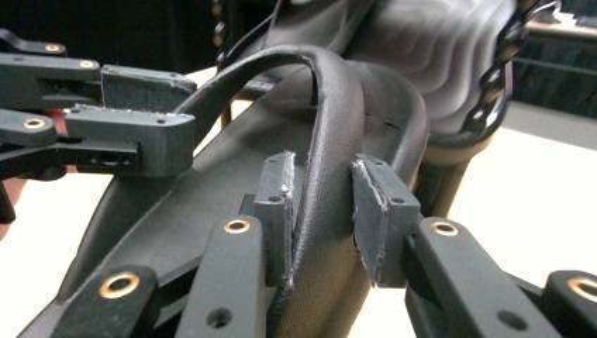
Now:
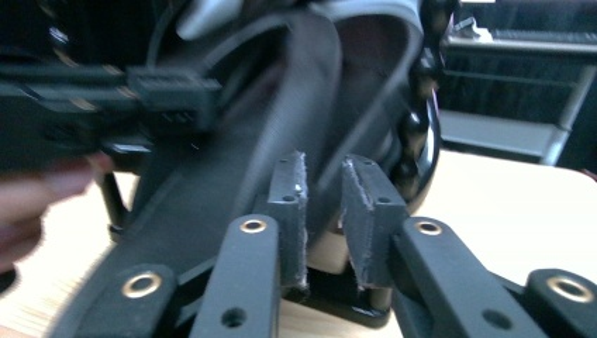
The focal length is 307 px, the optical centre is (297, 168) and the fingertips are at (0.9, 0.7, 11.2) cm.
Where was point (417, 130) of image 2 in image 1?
[495, 85]
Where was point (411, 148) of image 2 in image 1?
[486, 99]
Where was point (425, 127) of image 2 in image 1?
[503, 84]
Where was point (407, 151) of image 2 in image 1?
[483, 101]
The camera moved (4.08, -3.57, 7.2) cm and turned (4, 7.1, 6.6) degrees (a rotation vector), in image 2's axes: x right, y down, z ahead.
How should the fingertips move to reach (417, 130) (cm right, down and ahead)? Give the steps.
In image 1: (495, 85)
Lens distortion: small
Corrected for the turn = (495, 85) rotated by (-4, -7.1, -6.6) degrees = (434, 94)
Disparity in y = 94 − 130 = -36 px
Pixels from centre = 94 − 168 = -74 px
Depth = (focal length × move down − pixels from centre × move ahead) ÷ disparity = (307 × (-3.57) − (-74) × 7.2) ÷ (-36) = (-1095.99 − (-532.8)) ÷ (-36) = -563.19 ÷ (-36) = 15.6 cm
Right of the camera = (x − centre x) × depth ÷ focal length = (417 − 297) × 15.6 ÷ 307 = 6.1 cm
Down from the camera = (y − centre y) × depth ÷ focal length = (130 − 168) × 15.6 ÷ 307 = -1.9 cm
From the fingertips = (right, down, depth) − fingertips = (6.1, -1.9, 15.6) − (0.9, 0.7, 11.2) = (5.2, -2.6, 4.4) cm
If I closed now, would that point be between the fingertips? no
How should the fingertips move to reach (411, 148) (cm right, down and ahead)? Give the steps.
In image 1: (486, 99)
Lens distortion: small
Corrected for the turn = (486, 99) rotated by (-4, -7.1, -6.6) degrees = (428, 107)
Disparity in y = 107 − 148 = -41 px
Pixels from centre = 107 − 168 = -61 px
Depth = (focal length × move down − pixels from centre × move ahead) ÷ disparity = (307 × (-3.57) − (-61) × 7.2) ÷ (-41) = (-1095.99 − (-439.2)) ÷ (-41) = -656.79 ÷ (-41) = 16.0 cm
Right of the camera = (x − centre x) × depth ÷ focal length = (411 − 297) × 16.0 ÷ 307 = 5.9 cm
Down from the camera = (y − centre y) × depth ÷ focal length = (148 − 168) × 16.0 ÷ 307 = -1.0 cm
From the fingertips = (right, down, depth) − fingertips = (5.9, -1.0, 16.0) − (0.9, 0.7, 11.2) = (5.0, -1.7, 4.8) cm
If I closed now, would that point be between the fingertips? no
